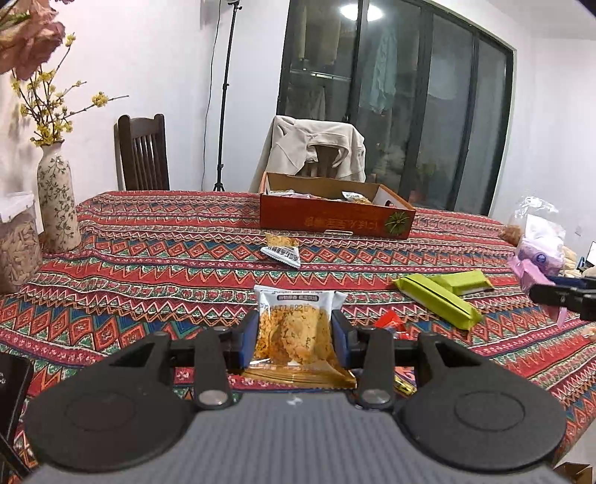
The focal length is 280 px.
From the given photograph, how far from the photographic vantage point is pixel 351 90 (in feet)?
6.25

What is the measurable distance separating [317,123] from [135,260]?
1.20 m

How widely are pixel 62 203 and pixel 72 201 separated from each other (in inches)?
1.05

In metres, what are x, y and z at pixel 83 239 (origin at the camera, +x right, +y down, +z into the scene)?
(-0.395, -0.016, 0.407)

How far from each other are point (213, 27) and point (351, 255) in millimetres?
1839

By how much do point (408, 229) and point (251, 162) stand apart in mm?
1539

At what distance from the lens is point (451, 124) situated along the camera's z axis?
6.786ft

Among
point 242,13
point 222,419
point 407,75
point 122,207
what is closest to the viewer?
point 222,419

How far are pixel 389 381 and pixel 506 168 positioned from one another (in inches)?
124.73

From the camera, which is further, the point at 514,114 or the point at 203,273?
the point at 514,114

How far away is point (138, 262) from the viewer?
37.8cm

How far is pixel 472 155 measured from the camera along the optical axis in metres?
2.24

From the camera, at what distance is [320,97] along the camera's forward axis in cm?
194.1

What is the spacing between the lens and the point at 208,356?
0.262 ft

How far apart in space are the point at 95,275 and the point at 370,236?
51.2 cm

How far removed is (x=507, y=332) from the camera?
12.11 inches

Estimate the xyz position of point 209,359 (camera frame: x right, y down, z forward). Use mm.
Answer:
(-26, 34, 78)

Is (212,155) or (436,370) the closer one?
(436,370)

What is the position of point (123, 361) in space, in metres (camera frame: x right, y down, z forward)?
(-0.055, 0.036, 0.071)

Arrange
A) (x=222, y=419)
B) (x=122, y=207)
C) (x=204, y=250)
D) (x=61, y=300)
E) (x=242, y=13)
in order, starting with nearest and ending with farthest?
(x=222, y=419)
(x=61, y=300)
(x=204, y=250)
(x=122, y=207)
(x=242, y=13)

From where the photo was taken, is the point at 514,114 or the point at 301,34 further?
the point at 514,114

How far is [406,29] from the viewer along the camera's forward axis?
165.8 cm

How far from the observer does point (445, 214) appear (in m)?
0.83
